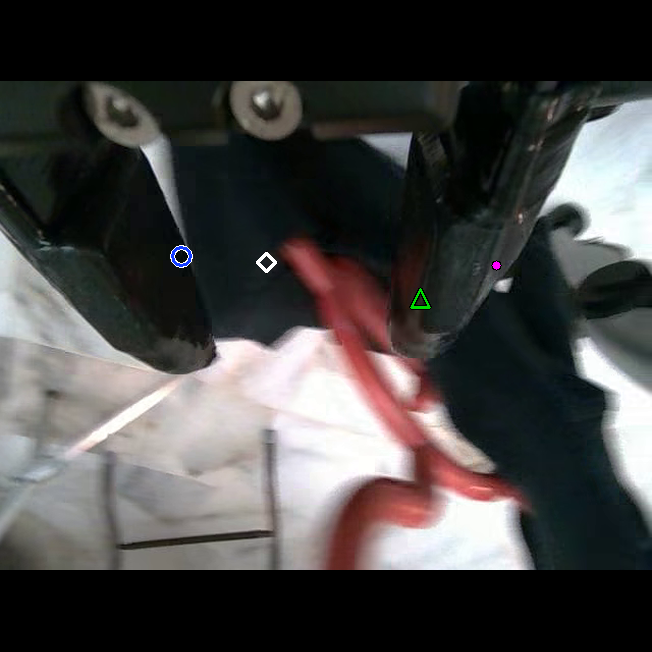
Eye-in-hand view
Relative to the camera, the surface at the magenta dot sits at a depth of 6 cm.
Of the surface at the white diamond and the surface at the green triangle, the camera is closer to the surface at the green triangle.
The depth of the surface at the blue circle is 8 cm.
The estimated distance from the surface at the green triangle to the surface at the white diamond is 5 cm.
